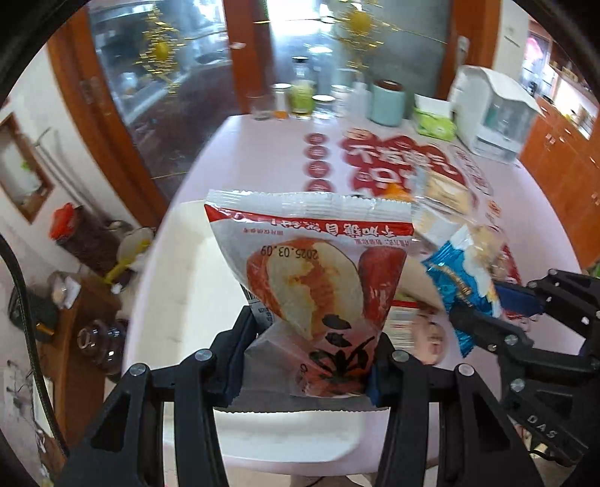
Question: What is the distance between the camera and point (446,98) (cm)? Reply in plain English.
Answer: The depth is 52.1 centimetres.

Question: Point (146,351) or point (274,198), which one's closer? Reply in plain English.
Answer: Closer: point (274,198)

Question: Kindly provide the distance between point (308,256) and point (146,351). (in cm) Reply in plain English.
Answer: Looks like 25.2 centimetres.

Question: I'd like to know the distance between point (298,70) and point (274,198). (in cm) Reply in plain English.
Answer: 63.4 centimetres

